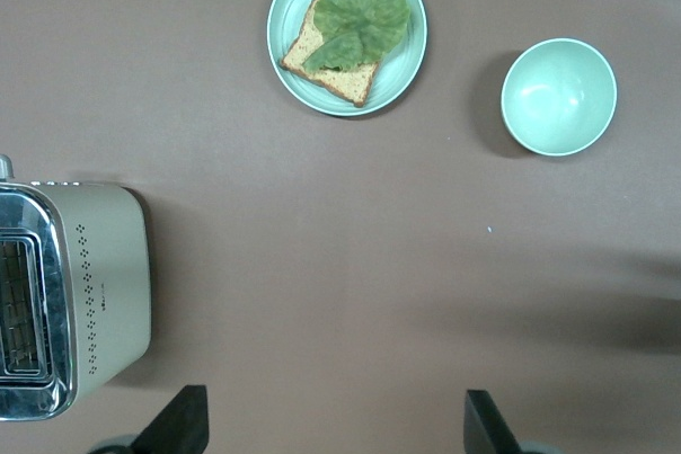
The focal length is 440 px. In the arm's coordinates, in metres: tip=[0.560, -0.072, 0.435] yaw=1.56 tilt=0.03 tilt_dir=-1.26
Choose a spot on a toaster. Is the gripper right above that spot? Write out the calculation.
Toaster: at (73, 242)
Going straight down, the gripper lands at: (367, 262)
Error right in the picture ~ -0.303 m
Error up in the picture ~ 0.045 m
Picture right, in the arm's axes = (cos(yaw), sin(yaw)) = (cos(1.56), sin(1.56)) = (0.011, 1.000)
Picture up, in the arm's axes = (-sin(yaw), cos(yaw)) = (-1.000, 0.011)
Move = error right * picture right + error up * picture up = -0.303 * (0.011, 1.000) + 0.045 * (-1.000, 0.011) = (-0.048, -0.303) m
New position = tip + move = (0.560, -0.072) + (-0.048, -0.303) = (0.512, -0.375) m
Distance to move = sqrt((-0.048)**2 + (-0.303)**2) = 0.307 m
Lined up (within 0.02 m)? 0.307 >= 0.02, so no
